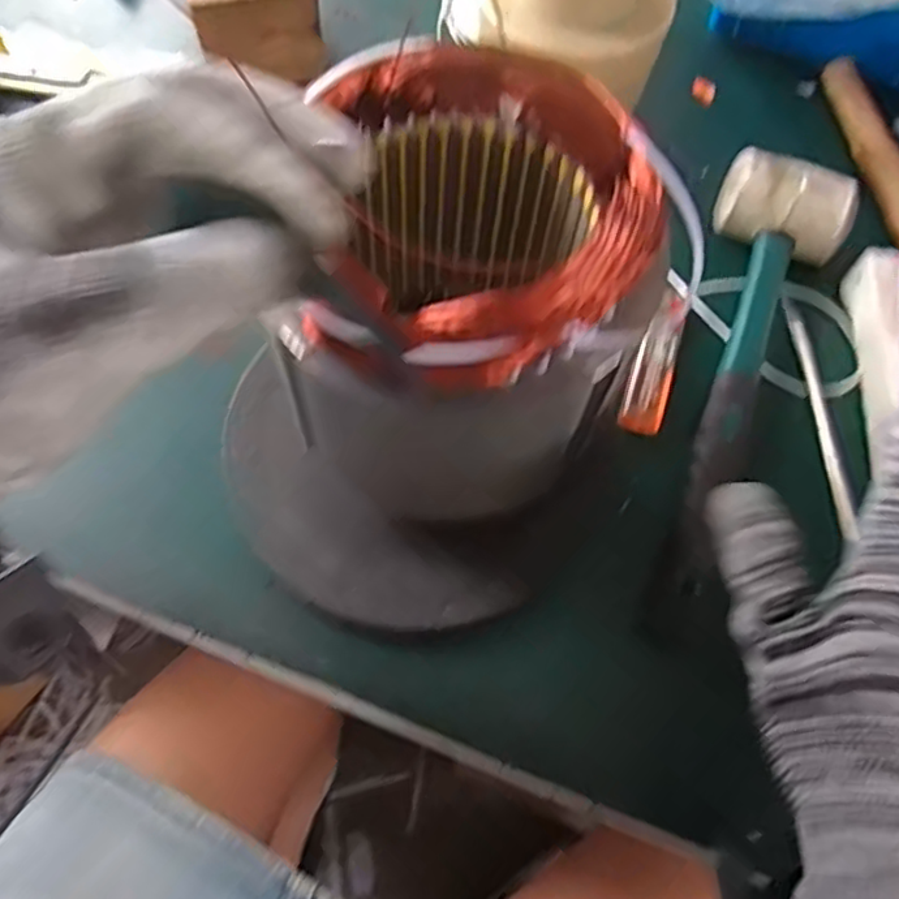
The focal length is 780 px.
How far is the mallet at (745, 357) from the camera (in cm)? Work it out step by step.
Edges: (665, 155), (659, 639)
Physical size ~ 25.7 cm
Size in the image = sqrt((665 - 659)**2 + (639 - 155)**2) = 484 px
Distance from the camera = focal length * physical size / size in the image = 780 * 25.7 / 484 = 41.4 cm
